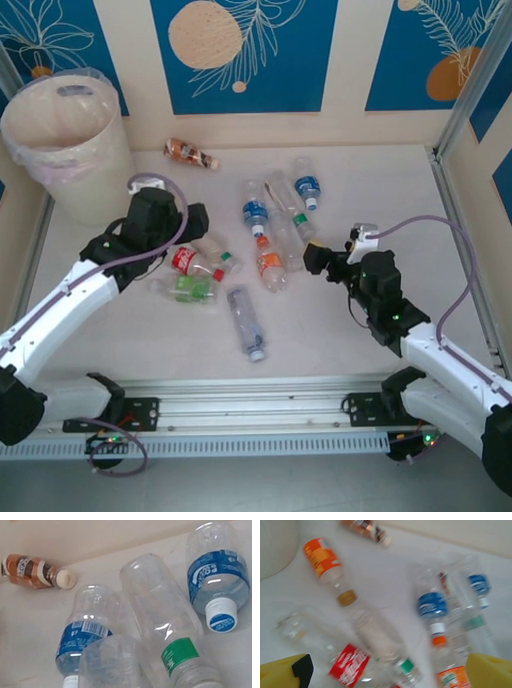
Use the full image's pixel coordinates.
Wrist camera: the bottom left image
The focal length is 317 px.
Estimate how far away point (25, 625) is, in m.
0.539
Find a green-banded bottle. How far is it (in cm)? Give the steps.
Position in the image: (178, 650)
Opposite edges: (145, 645), (198, 619)
Size in the image = √((198 − 145)² + (645 − 619)²) = 59 px
Physical size ≈ 5.9 cm
Depth = focal length × physical size / size in the image = 317 × 5.9 / 59 = 31.7 cm
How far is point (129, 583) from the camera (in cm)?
37.9
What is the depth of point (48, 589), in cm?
59.1
